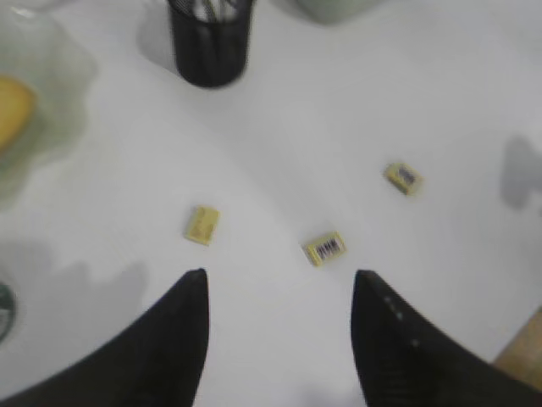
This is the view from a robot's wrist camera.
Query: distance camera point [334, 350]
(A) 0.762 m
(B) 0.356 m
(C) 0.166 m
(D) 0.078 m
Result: B
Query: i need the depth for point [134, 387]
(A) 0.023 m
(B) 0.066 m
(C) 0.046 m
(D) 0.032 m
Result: B
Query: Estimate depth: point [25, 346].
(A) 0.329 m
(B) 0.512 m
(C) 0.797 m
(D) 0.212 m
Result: A
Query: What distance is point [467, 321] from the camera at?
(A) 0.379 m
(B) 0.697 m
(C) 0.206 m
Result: A
